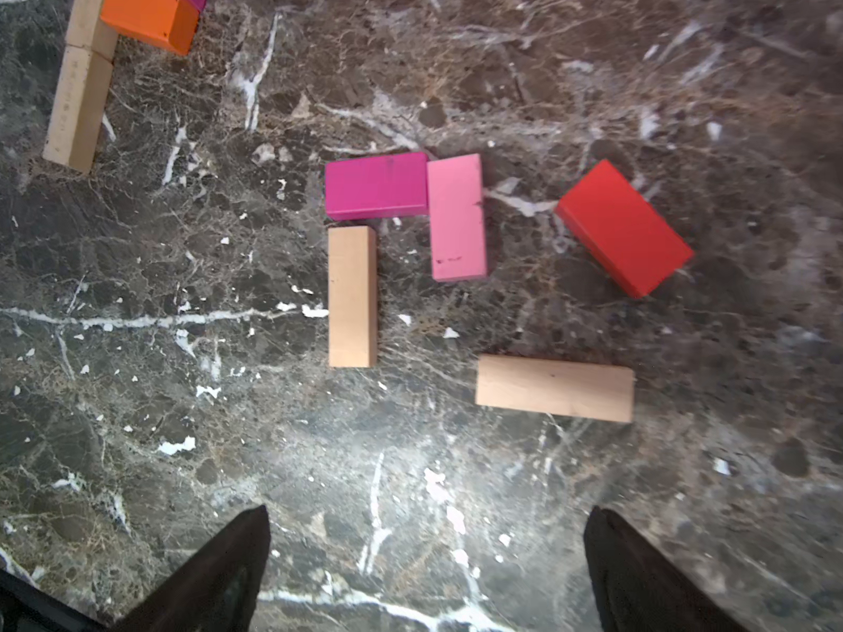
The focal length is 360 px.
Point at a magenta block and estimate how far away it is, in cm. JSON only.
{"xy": [375, 185], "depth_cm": 20.0}
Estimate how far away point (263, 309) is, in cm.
23.1
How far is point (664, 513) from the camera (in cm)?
18.4
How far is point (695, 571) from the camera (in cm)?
18.1
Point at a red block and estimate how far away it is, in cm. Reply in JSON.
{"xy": [624, 229], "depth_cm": 17.4}
